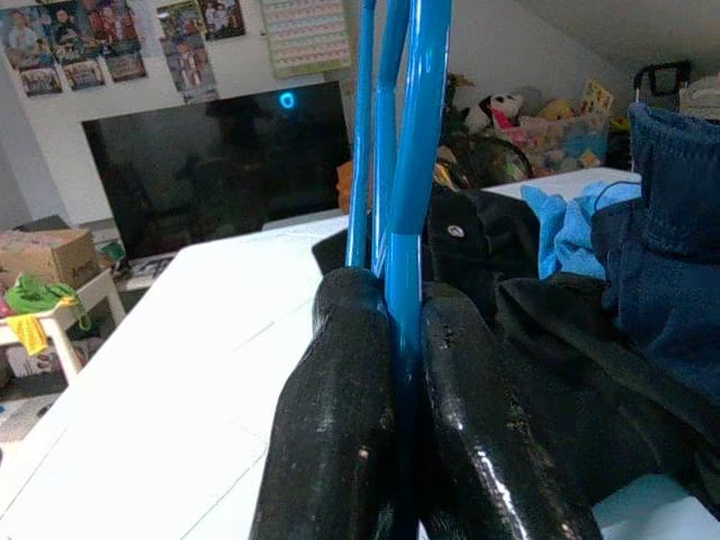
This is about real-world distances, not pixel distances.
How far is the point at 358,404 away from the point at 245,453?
30.2 cm

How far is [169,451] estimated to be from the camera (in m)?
0.340

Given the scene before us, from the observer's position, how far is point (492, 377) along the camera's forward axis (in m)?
0.064

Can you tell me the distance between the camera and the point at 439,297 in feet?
0.267

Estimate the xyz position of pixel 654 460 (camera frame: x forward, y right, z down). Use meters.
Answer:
(0.187, 0.119, 0.079)

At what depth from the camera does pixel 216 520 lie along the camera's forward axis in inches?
10.74

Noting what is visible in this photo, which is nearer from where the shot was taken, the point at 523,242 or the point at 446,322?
the point at 446,322

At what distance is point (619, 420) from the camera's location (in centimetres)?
19.8

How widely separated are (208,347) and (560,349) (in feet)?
1.249

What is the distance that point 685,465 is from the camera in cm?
18.4

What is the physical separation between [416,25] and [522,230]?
266mm

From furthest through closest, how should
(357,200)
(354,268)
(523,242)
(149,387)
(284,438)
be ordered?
(149,387) → (523,242) → (357,200) → (354,268) → (284,438)

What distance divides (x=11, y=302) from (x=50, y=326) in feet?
0.471

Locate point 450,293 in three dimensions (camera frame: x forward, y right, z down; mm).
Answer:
(84, 16, 5)

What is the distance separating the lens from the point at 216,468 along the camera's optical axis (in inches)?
12.41

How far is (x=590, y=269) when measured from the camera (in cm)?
25.7

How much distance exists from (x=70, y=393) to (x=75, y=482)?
0.473 ft

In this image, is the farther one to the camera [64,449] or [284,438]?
[64,449]

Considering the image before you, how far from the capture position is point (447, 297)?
0.081m

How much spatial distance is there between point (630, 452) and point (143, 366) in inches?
17.37

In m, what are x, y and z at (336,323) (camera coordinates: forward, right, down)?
(0.072, -0.004, 0.009)

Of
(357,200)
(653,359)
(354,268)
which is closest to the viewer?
(354,268)

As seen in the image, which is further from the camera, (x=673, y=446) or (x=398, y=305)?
(x=673, y=446)
